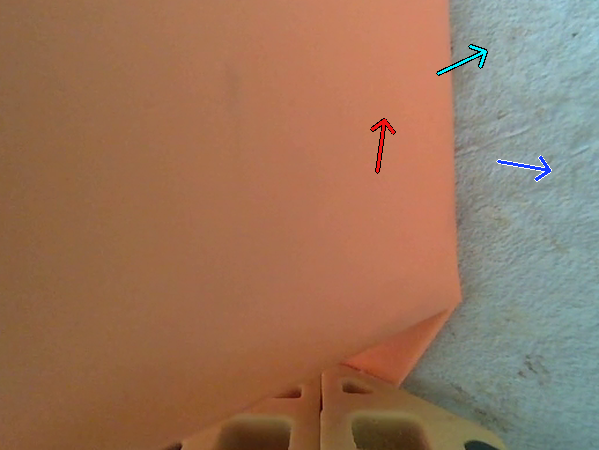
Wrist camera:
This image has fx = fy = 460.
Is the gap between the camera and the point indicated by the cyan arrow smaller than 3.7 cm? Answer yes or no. No
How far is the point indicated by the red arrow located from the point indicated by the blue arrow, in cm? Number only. 2.3
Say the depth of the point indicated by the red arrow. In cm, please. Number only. 6.2
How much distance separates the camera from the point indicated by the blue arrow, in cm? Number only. 6.0
